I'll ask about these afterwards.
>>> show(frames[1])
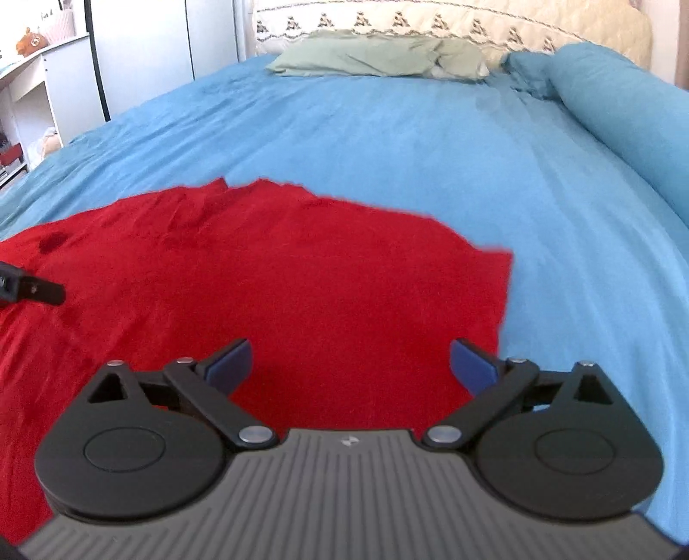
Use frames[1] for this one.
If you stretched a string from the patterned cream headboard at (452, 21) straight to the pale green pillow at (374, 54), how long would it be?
475 mm or so.
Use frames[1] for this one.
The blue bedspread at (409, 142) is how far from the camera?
Roughly 399 mm.
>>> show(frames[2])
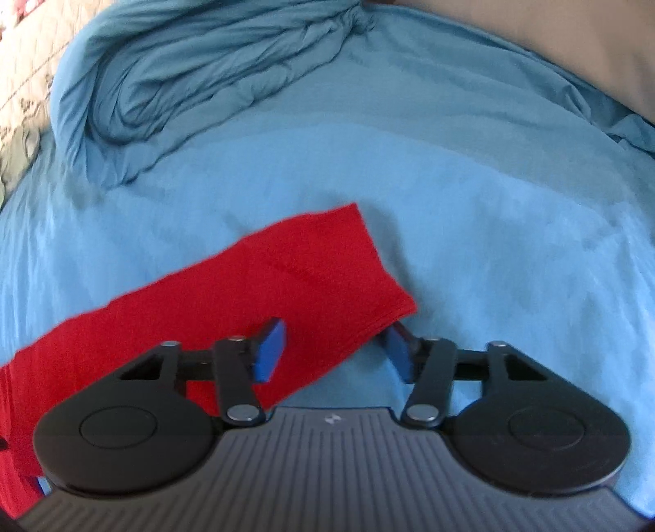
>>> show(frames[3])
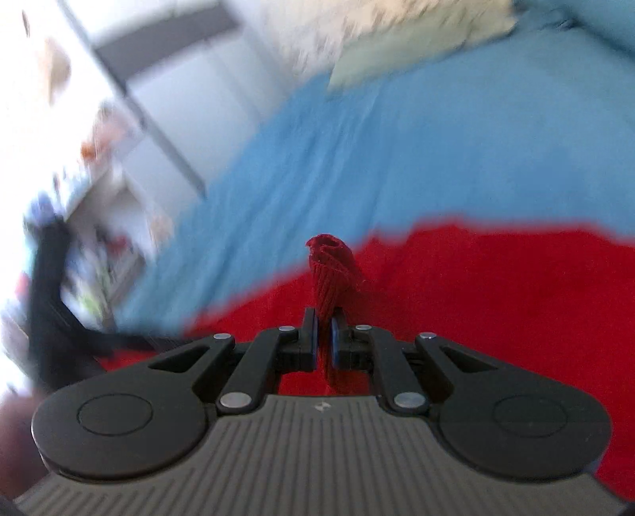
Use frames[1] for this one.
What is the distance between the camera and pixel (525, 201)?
287 mm, roughly.
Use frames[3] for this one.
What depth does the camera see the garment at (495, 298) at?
The garment at (495, 298) sits about 199 mm away.
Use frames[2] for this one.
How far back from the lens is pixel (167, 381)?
Approximately 68 mm.
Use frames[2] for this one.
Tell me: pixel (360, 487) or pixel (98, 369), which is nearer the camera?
Pixel (360, 487) is closer to the camera.
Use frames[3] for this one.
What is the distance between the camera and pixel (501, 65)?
About 467 mm from the camera.
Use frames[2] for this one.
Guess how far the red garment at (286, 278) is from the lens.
Around 143 mm.
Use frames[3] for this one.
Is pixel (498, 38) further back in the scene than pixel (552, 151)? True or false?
true
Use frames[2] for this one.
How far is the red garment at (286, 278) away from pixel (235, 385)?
Best guess: 78 mm.
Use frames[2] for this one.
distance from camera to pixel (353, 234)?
Approximately 152 mm.
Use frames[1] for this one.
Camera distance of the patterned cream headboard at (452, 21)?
The depth is 891 mm.
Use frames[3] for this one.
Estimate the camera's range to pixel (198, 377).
About 65 mm from the camera.
